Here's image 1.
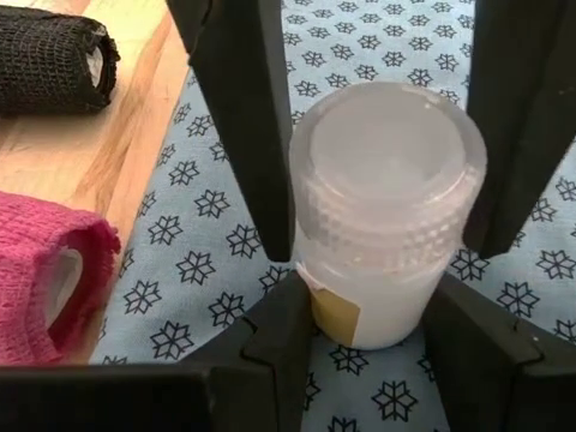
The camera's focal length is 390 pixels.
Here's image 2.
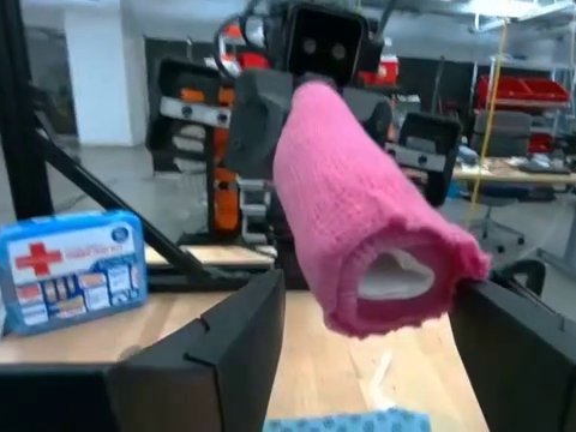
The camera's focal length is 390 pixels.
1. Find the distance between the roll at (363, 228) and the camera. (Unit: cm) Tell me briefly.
9 cm or so.
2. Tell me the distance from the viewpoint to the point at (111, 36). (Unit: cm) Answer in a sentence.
Its depth is about 453 cm.
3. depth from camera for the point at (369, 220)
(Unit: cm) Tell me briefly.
About 9 cm.
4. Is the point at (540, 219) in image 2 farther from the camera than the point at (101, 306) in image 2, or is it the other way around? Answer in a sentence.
The point at (540, 219) in image 2 sits farther back.
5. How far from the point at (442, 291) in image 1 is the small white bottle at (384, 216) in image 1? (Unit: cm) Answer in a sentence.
That's roughly 4 cm.
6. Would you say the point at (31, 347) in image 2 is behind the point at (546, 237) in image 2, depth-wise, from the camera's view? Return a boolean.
false
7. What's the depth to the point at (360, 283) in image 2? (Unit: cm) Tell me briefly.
Approximately 10 cm.
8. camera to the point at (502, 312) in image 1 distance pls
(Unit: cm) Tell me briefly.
Maybe 7 cm.
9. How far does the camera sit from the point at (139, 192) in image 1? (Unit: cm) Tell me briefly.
15 cm.
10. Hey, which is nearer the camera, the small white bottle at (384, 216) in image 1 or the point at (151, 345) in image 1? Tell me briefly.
Closer: the small white bottle at (384, 216) in image 1
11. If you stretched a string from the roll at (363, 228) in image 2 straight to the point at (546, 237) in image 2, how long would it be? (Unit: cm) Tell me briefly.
Roughly 365 cm in a straight line.
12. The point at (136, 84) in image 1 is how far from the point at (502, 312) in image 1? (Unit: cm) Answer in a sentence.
They're about 18 cm apart.
